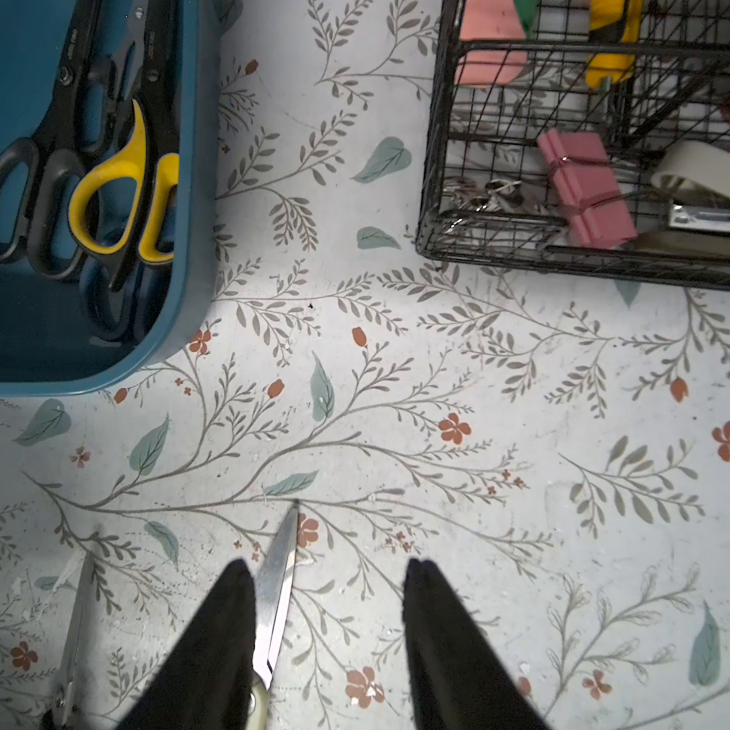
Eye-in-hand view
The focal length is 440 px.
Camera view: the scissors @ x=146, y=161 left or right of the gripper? left
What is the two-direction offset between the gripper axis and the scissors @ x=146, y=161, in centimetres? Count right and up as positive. (-9.8, 6.1)
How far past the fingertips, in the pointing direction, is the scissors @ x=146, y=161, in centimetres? 17.3
